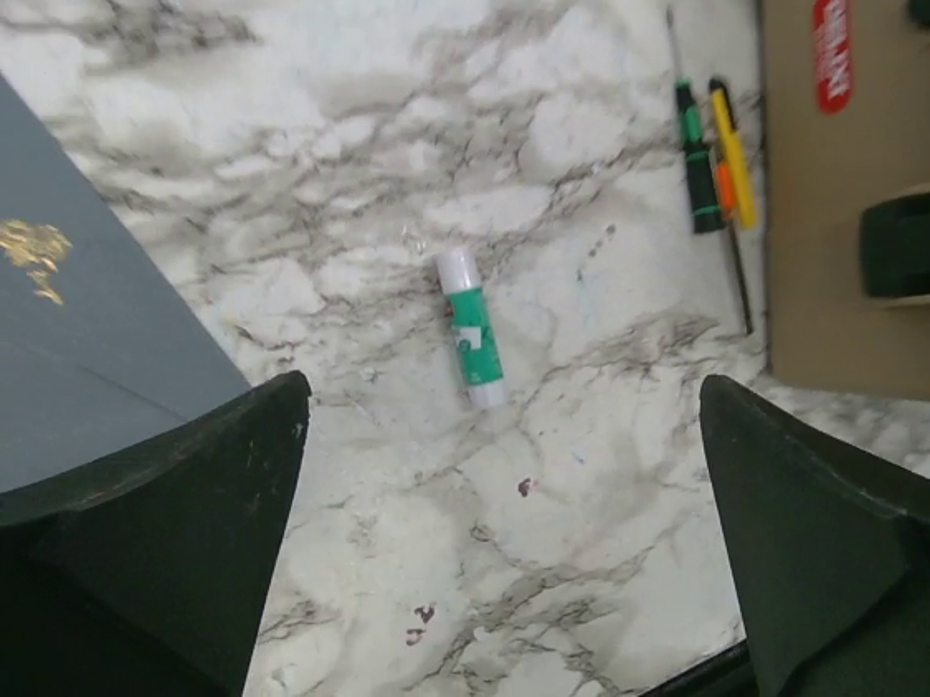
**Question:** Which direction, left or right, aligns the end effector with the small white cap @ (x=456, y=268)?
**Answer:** Left

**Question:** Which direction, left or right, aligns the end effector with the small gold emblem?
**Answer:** Left

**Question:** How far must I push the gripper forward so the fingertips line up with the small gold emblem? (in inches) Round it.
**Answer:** 4 in

